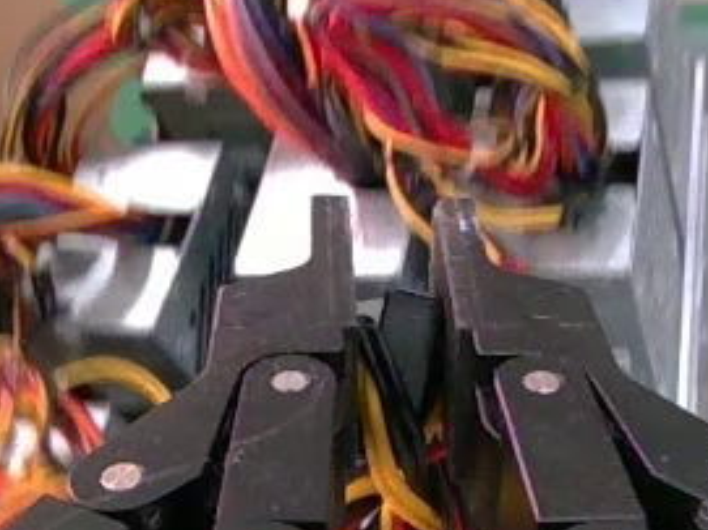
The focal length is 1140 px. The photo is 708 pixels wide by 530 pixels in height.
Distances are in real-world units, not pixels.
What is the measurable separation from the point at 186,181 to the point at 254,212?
31 mm

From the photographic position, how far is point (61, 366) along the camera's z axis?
1.370 ft

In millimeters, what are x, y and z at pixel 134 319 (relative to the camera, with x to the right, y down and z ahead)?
(-79, 19, 405)

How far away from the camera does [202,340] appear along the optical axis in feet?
1.41

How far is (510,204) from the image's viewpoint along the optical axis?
0.38 metres

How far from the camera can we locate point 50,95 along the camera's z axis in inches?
17.94

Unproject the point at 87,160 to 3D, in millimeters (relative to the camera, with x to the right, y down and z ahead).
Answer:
(-111, -43, 467)

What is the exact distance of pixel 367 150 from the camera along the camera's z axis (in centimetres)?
37.8

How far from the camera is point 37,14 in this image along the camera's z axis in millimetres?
569

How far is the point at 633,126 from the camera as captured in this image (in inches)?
15.89

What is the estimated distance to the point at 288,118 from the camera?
0.38m

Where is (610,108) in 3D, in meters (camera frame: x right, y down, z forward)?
(0.091, -0.057, 0.411)

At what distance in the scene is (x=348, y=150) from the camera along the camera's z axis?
0.38 metres
